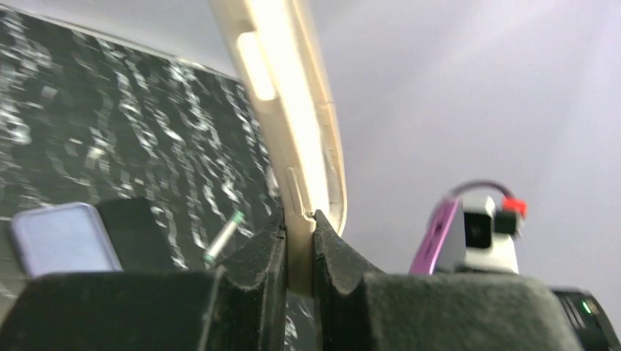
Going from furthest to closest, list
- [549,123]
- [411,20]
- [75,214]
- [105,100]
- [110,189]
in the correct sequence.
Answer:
[411,20], [549,123], [105,100], [110,189], [75,214]

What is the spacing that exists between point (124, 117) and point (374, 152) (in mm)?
509

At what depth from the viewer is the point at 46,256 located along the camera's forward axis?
31.8 centimetres

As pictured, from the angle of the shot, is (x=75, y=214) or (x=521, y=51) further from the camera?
(x=521, y=51)

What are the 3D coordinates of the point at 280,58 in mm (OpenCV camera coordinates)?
(-8, -39, 104)

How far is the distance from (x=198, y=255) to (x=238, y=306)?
461 millimetres

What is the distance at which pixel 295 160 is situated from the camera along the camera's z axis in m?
0.104

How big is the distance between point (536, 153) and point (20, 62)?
0.812 m

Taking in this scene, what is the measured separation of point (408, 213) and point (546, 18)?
44.2 cm

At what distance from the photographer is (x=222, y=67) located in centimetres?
75.3

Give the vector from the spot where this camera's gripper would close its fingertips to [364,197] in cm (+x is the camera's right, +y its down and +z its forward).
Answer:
(14.4, 2.6, 60.5)

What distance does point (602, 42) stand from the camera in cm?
52.1

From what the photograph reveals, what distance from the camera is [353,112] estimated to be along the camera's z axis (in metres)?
0.755

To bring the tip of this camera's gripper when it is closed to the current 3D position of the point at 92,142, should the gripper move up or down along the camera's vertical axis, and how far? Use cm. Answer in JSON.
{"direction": "up", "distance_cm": 6.5}

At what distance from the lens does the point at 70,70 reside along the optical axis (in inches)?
17.24

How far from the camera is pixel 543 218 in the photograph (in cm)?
58.4

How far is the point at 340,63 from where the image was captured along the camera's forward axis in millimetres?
764

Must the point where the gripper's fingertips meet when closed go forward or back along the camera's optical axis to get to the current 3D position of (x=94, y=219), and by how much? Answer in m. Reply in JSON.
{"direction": "forward", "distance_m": 0.222}

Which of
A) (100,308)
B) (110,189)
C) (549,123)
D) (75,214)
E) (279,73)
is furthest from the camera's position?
(549,123)

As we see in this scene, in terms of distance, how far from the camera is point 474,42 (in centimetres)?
62.0

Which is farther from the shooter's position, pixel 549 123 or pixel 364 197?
pixel 364 197

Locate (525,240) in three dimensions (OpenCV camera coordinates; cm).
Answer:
(42.3, 12.0, 60.0)

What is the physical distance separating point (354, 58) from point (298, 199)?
0.711 m

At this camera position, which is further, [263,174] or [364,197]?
[364,197]

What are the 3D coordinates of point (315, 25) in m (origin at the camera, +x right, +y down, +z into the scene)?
(0.027, -0.370, 0.759)

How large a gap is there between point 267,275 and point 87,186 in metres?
0.405

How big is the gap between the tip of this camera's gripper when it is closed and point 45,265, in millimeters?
315
